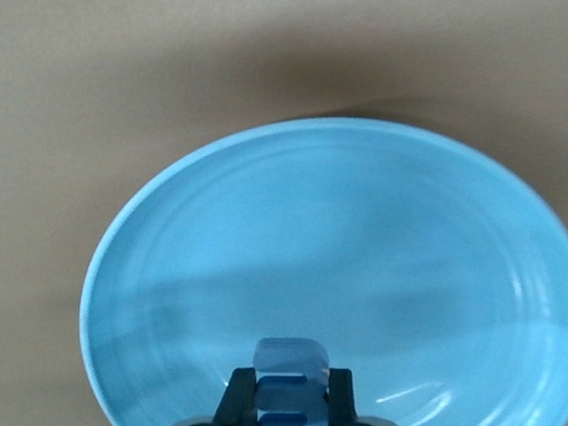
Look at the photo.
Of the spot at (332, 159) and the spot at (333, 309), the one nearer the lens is the spot at (332, 159).
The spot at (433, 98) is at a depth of 16.8cm.
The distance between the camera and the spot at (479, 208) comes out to 16.9cm.
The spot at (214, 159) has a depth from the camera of 16.3cm.
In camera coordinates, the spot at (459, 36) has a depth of 15.9cm.
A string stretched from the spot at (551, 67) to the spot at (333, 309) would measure 12.2cm.
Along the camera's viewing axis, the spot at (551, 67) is 16.0cm out.
